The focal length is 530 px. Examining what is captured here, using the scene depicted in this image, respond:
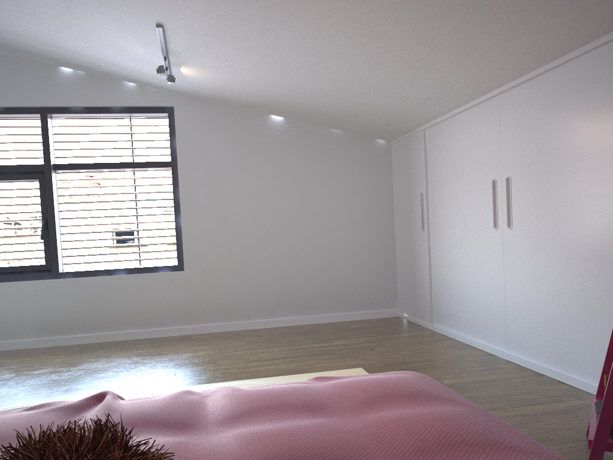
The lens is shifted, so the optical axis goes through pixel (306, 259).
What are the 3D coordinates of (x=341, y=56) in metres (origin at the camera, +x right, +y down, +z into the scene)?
(0.22, -1.27, 3.32)

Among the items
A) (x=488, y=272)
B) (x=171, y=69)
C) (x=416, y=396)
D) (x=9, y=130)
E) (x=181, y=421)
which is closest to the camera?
(x=181, y=421)

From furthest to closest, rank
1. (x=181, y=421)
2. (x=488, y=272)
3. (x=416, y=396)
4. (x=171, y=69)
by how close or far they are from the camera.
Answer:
1. (x=171, y=69)
2. (x=488, y=272)
3. (x=416, y=396)
4. (x=181, y=421)

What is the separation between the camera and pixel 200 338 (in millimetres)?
4784

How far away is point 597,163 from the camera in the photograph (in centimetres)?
264

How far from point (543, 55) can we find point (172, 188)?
3322 mm

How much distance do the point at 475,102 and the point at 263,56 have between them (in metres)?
1.49

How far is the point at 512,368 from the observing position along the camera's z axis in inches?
130

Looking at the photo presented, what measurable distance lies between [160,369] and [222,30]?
227 cm

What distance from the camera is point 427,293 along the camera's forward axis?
4.69 metres

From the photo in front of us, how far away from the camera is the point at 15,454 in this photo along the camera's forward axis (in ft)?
1.29

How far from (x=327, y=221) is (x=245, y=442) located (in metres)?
4.17

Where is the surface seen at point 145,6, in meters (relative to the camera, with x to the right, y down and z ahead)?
(-0.94, -1.47, 3.09)

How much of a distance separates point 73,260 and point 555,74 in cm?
419

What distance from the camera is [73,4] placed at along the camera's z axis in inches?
128

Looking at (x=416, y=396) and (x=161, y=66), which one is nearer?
(x=416, y=396)

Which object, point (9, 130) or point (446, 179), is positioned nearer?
point (446, 179)

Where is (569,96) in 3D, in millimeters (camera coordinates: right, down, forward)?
(1393, -861, 2812)

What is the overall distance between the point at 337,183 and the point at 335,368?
226 cm

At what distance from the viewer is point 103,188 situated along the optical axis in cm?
495

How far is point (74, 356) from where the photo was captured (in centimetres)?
427

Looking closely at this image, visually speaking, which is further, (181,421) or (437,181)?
(437,181)

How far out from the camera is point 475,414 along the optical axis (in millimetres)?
1291
